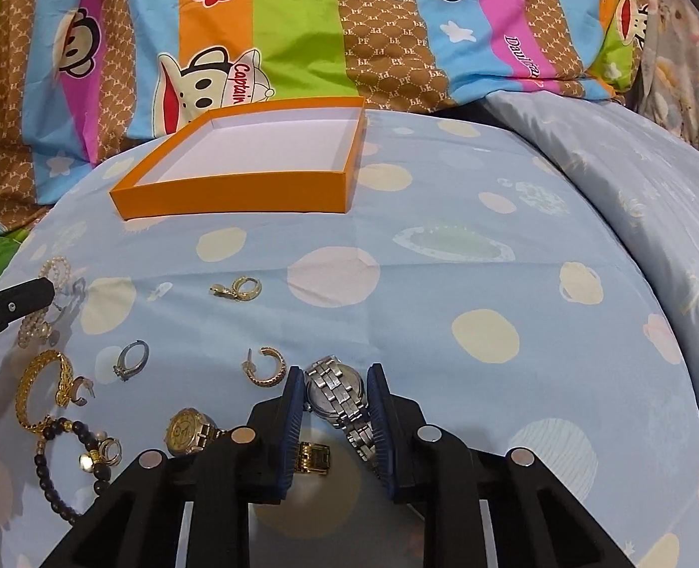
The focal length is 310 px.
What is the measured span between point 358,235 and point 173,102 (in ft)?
1.509

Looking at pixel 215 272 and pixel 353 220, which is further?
pixel 353 220

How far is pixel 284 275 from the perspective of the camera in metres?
0.167

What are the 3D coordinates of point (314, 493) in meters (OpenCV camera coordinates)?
(-0.012, 0.076, 0.094)

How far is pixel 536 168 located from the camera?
263 mm

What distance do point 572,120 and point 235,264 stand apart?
0.445m

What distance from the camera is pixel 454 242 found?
0.183 metres

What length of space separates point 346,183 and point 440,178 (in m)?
0.090

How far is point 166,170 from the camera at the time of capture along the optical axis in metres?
0.273

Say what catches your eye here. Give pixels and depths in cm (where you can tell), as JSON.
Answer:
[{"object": "dark bead bracelet", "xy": [64, 459]}, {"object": "gold watch", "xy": [187, 431], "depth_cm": 10.1}, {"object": "ring", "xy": [131, 359]}, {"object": "gold hoop earring", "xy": [267, 366]}, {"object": "pale blue quilt", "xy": [636, 163]}, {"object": "silver watch", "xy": [338, 396], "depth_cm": 11.3}]

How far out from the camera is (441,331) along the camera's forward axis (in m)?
0.140

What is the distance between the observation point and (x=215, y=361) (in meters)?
0.133

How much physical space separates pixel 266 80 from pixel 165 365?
0.475 metres

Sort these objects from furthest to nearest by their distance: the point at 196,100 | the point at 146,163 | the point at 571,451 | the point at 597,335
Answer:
1. the point at 196,100
2. the point at 146,163
3. the point at 597,335
4. the point at 571,451

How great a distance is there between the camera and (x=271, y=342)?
0.139m

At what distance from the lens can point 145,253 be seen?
188 mm

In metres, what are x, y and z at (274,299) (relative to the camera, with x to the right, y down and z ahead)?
(-0.038, 0.008, 0.156)

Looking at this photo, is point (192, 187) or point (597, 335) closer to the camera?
point (597, 335)
